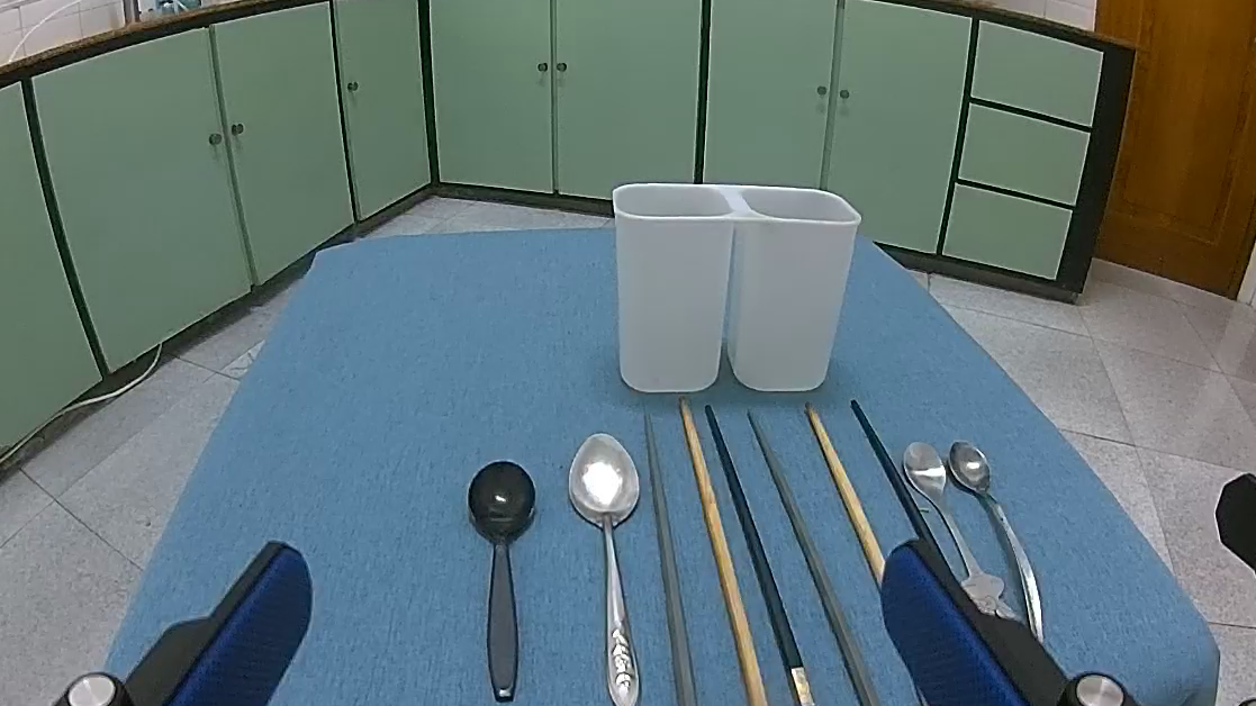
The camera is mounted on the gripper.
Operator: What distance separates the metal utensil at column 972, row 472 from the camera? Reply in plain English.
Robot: It's 14.7 inches away.
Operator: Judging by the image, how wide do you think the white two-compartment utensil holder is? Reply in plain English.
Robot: My estimate is 5.5 inches.
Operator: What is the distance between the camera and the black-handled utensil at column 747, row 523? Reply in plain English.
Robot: About 13.8 inches.
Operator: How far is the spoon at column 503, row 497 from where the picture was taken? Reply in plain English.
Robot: Its depth is about 14.0 inches.
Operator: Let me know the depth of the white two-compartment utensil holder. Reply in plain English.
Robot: Approximately 15.9 inches.
